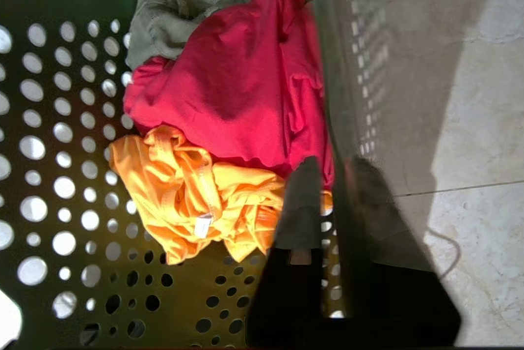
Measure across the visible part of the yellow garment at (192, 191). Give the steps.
True span ≈ 11.4 cm
Endpoints: (165, 251), (209, 154)
Span in the image = sqrt((209 - 165)^2 + (251 - 154)^2) = 107 px
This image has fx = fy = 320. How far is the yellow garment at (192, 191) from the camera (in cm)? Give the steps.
Depth = focal length * true span / span in the image = 320 * 11.4 / 107 = 34.1 cm
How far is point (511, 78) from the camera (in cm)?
37.1
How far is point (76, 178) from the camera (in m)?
0.28
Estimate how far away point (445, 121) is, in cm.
40.9
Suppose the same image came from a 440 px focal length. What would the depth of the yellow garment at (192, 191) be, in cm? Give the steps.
Depth = focal length * true span / span in the image = 440 * 11.4 / 107 = 46.9 cm
